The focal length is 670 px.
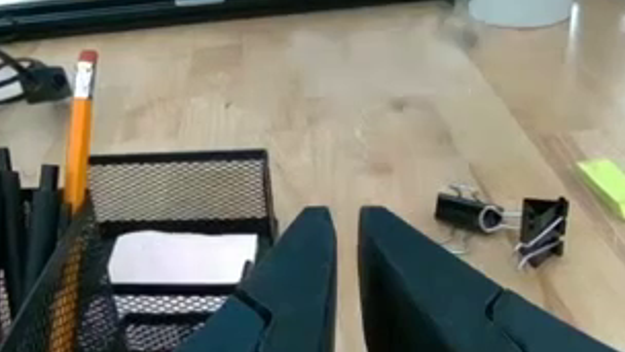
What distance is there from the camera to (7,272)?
0.734ft

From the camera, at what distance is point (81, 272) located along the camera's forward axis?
238 millimetres

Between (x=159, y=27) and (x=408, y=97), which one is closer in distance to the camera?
(x=408, y=97)

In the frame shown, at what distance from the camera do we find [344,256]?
35.2 cm

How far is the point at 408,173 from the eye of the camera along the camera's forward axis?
40.9 centimetres

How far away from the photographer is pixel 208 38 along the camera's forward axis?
615mm

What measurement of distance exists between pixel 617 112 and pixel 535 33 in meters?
0.14

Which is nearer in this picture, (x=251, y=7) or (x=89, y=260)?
(x=89, y=260)

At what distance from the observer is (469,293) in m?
0.08

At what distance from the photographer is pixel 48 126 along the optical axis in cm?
49.0

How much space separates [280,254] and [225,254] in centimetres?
25.1

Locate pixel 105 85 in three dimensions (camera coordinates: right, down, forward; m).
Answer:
(-0.173, -0.076, 0.543)

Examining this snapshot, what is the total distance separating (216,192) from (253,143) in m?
0.10

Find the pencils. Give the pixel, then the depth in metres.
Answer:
(77, 136), 0.238 metres

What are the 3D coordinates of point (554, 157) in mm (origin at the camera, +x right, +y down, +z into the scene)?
(146, -12, 414)

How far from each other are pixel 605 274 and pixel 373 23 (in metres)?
0.35

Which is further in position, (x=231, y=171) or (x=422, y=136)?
(x=422, y=136)

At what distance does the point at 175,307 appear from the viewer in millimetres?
289
